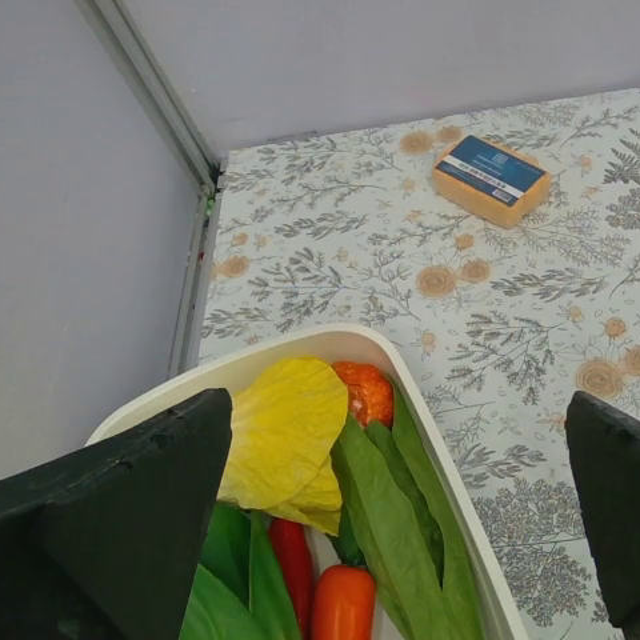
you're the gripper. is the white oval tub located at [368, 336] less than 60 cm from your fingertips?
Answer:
Yep
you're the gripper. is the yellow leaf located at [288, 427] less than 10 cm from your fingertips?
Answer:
Nope
